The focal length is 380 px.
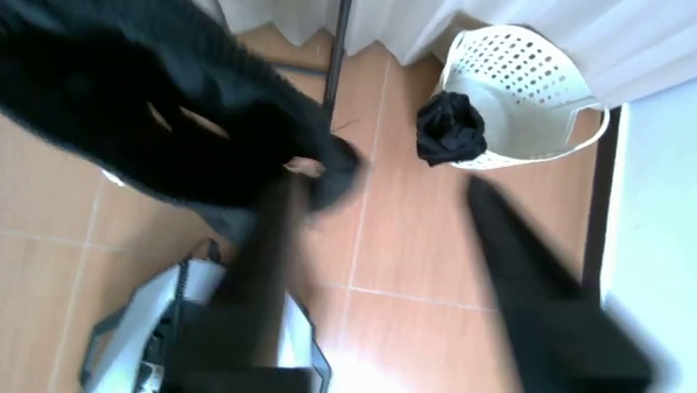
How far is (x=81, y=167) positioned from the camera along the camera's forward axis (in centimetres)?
121.0

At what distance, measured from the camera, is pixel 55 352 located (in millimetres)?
1144

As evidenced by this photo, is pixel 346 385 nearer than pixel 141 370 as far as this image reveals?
No

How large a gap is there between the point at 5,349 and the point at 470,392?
145.7 cm

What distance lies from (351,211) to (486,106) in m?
0.61

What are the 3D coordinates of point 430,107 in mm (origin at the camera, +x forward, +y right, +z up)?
(1021, 221, 238)

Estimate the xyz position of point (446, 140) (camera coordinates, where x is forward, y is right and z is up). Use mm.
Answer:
(1020, 265, 150)

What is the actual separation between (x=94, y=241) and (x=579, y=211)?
65.38 inches

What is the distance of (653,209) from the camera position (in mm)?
1135

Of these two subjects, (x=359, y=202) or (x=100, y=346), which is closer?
(x=100, y=346)

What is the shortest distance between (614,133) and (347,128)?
3.130 feet

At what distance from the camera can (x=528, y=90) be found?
123.9 cm

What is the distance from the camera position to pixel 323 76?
1303 mm

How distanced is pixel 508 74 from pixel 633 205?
59.1 cm

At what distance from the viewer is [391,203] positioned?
1.30 m

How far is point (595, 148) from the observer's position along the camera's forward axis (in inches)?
55.42

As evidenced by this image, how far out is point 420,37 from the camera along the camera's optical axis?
1.13 metres

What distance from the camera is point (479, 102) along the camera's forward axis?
1.34 m

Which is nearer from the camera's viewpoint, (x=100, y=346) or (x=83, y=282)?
(x=100, y=346)

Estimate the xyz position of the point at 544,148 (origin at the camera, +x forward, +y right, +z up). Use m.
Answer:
(1.134, 0.593, 0.144)

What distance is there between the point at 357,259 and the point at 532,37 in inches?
33.50
